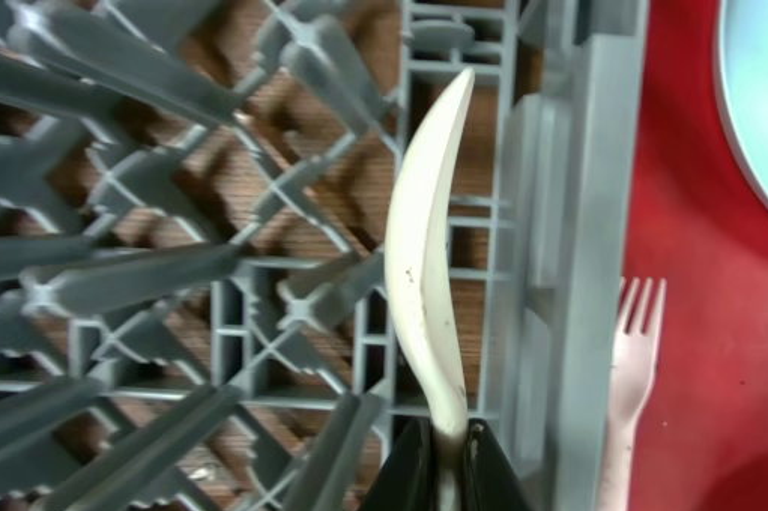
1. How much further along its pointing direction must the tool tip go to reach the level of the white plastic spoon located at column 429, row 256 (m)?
0.014
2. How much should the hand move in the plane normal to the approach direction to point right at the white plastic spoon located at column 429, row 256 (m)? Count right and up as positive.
(-0.003, 0.034)
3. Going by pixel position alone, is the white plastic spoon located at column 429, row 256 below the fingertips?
no
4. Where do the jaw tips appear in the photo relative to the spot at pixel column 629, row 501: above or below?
above
